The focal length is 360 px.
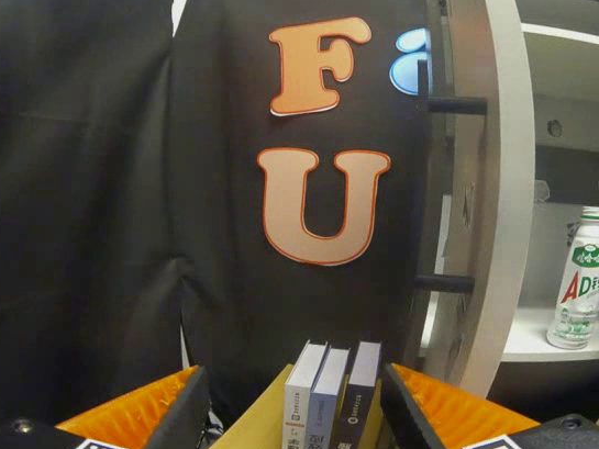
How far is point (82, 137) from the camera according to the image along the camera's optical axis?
2.042ft

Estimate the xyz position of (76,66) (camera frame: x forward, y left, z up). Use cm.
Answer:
(57.0, 48.2, 37.7)

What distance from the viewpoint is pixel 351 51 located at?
779mm

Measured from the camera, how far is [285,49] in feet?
2.721

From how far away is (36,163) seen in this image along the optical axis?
0.515 metres

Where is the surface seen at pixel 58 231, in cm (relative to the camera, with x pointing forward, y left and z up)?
(57.8, 47.5, -2.2)

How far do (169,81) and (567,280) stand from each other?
3.496 feet

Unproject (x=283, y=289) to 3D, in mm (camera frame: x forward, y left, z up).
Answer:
(857, 41, -183)

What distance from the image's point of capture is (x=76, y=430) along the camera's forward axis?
0.252 feet

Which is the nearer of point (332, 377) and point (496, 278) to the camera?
point (496, 278)

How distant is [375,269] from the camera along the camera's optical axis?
789mm

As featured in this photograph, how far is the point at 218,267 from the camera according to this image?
35.56 inches

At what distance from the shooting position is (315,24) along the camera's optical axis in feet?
2.651

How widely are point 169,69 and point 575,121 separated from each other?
1.059 metres

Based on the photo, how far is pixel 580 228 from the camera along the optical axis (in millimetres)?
328

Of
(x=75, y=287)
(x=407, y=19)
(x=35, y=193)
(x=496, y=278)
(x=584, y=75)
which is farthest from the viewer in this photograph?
(x=407, y=19)

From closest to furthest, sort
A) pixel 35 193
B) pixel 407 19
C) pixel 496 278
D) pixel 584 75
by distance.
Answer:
pixel 496 278 → pixel 584 75 → pixel 35 193 → pixel 407 19

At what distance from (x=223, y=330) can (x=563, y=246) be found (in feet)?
2.802

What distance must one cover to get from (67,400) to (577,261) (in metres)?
0.946

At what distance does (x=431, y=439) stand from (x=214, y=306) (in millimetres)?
891

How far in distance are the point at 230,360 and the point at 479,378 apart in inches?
36.36

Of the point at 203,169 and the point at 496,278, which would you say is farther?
the point at 203,169
